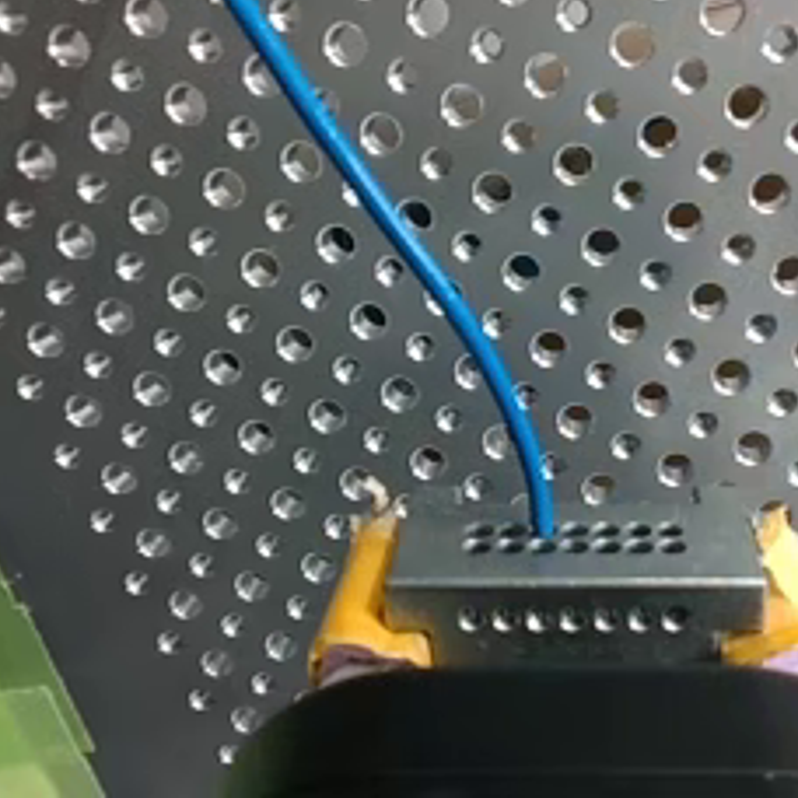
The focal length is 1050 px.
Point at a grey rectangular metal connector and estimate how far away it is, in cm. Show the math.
Position in the image: (628, 589)
Opposite edges: (389, 578), (760, 574)
Size in pixels = sqrt((760 - 389)^2 + (578 - 574)^2) = 371 px
True size: about 3.9 cm
Distance from the camera = focal length * true size / size in pixels = 1050 * 3.9 / 371 = 11.0 cm
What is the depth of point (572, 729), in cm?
8.2
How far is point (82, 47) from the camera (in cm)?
23.8
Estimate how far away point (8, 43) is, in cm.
23.9
